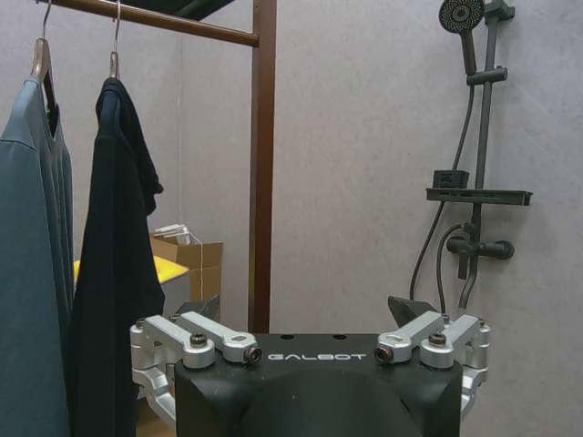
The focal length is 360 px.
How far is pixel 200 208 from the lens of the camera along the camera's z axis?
7.698ft

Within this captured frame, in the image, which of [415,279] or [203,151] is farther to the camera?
[203,151]

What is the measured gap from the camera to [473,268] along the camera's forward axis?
3.637ft

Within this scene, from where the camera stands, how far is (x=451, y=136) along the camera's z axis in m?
1.199

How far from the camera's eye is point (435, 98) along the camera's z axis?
1223mm

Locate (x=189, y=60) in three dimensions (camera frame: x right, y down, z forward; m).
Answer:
(-0.663, -1.097, 2.416)

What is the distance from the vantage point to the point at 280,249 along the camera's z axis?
66.70 inches

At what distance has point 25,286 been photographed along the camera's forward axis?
0.540m

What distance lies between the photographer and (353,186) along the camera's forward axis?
56.71 inches

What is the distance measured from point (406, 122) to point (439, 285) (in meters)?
0.590

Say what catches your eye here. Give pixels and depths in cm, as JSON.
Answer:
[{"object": "shower pole", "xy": [481, 155], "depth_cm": 109.4}, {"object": "cardboard box", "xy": [194, 256], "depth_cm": 211.0}]

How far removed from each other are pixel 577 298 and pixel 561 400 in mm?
313

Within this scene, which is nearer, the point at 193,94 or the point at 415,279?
the point at 415,279

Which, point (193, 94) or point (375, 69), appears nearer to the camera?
point (375, 69)

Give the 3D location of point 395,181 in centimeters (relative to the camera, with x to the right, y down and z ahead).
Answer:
(40.5, -14.8, 132.8)

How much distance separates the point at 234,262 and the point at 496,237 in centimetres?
139.9

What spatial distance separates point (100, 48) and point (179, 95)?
55.3 cm

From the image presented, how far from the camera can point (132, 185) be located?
0.497 m
